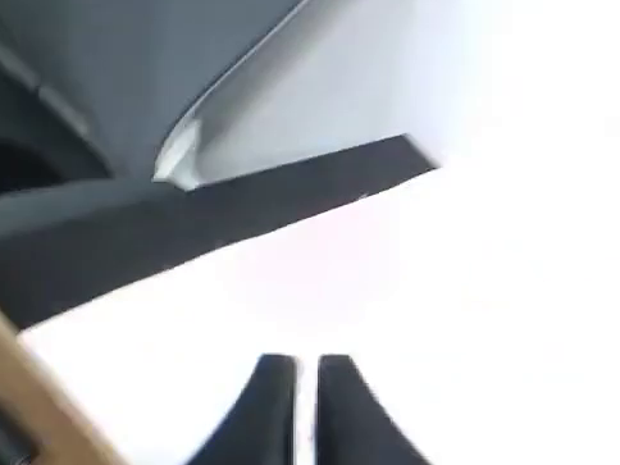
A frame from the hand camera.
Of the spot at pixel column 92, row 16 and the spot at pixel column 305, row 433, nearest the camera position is the spot at pixel column 305, row 433.
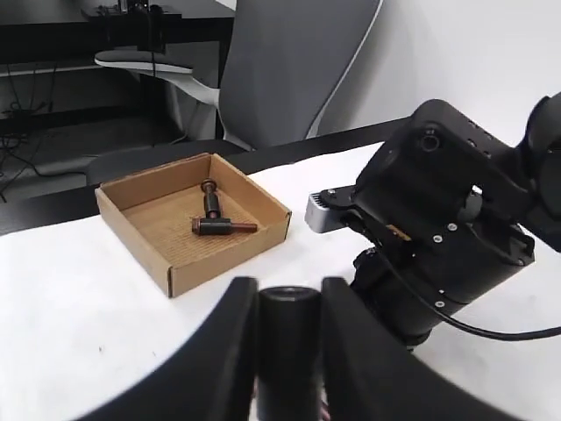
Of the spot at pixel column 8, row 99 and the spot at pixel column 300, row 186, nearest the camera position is the spot at pixel column 300, row 186.
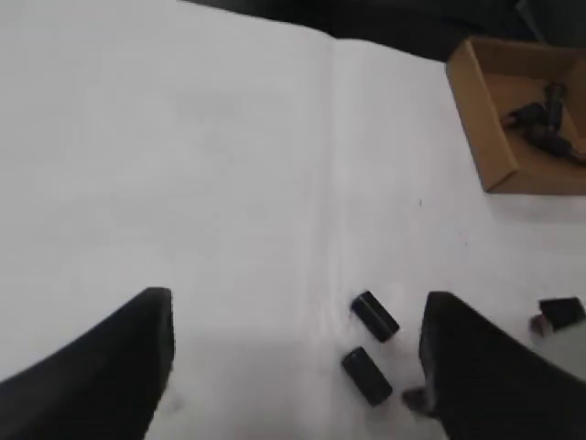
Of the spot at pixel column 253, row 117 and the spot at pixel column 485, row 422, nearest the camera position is the spot at pixel column 485, row 422.
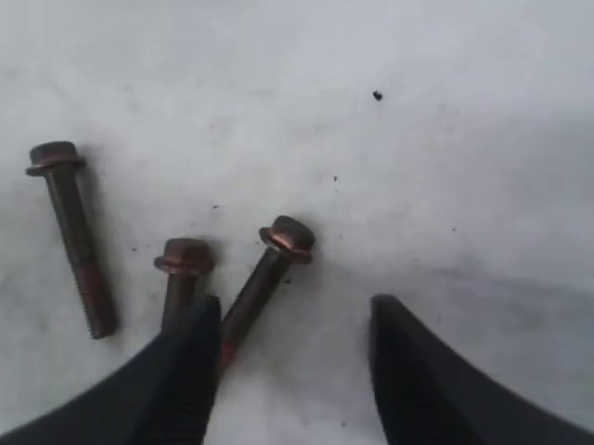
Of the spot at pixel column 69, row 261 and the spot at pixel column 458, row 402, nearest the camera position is the spot at pixel column 458, row 402.
